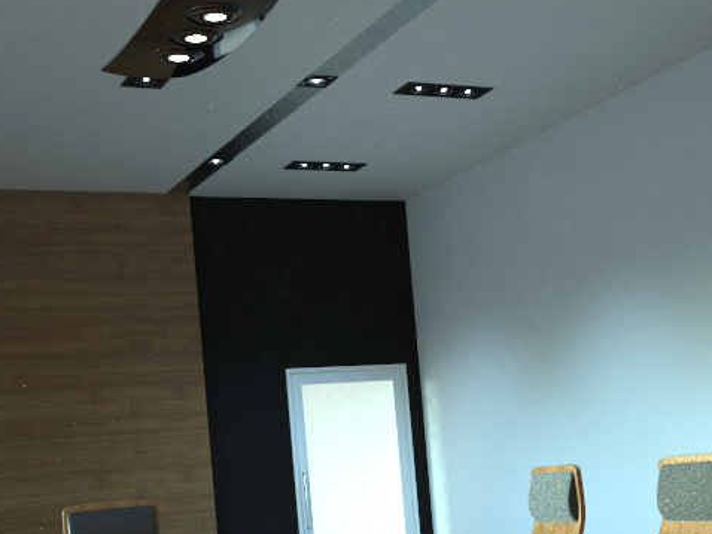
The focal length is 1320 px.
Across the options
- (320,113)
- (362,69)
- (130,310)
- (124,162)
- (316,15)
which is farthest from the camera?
(130,310)

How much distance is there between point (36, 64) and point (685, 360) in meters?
4.51

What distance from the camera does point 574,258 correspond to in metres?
10.1

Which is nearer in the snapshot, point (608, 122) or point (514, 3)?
point (514, 3)

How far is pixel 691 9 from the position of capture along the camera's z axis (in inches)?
311

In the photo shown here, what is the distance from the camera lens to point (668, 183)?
9.02m

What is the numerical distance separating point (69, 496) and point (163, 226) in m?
2.44

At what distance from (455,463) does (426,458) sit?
22.0 inches

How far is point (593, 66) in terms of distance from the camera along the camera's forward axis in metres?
8.88

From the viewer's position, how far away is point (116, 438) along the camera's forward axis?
1112 centimetres

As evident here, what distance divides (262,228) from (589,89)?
12.3 feet

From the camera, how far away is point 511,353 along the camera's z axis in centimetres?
1092

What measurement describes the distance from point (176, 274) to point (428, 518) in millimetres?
3237

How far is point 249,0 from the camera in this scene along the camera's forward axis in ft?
13.1

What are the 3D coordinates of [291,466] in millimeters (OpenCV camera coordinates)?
(-585, 1785, 11789)

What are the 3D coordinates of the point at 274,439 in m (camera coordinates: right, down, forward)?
(-0.73, 1.54, 11.78)

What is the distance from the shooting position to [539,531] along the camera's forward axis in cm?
486

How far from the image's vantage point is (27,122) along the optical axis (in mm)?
9314

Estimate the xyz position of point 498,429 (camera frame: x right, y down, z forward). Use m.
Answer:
(1.21, 1.37, 11.12)

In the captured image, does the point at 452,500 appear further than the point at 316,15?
Yes

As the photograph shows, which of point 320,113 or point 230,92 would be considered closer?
point 230,92

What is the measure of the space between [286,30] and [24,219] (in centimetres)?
417

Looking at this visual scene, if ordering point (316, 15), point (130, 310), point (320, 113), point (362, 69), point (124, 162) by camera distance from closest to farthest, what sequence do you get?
point (316, 15), point (362, 69), point (320, 113), point (124, 162), point (130, 310)
